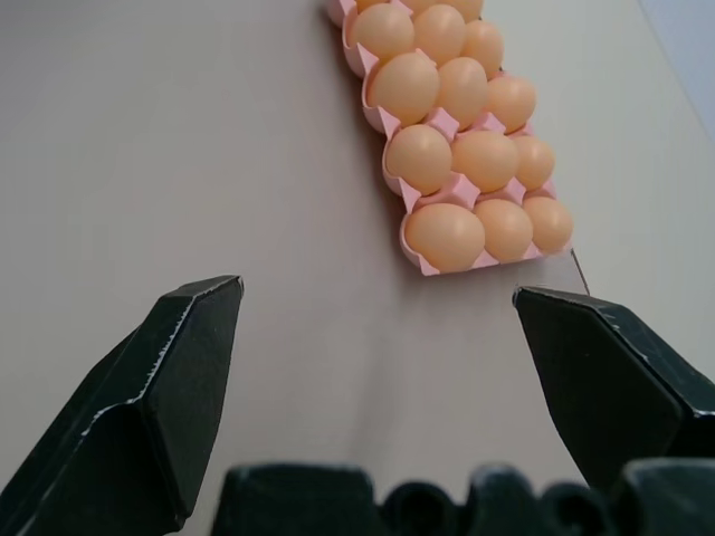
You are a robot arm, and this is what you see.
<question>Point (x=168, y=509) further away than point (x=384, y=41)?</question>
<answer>Nope</answer>
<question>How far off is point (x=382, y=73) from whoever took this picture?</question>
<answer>Approximately 264 mm</answer>
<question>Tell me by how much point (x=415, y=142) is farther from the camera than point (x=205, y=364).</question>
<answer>Approximately 170 mm</answer>
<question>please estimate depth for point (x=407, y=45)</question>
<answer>Approximately 274 mm</answer>
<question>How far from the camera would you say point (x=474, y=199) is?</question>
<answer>Approximately 266 mm</answer>
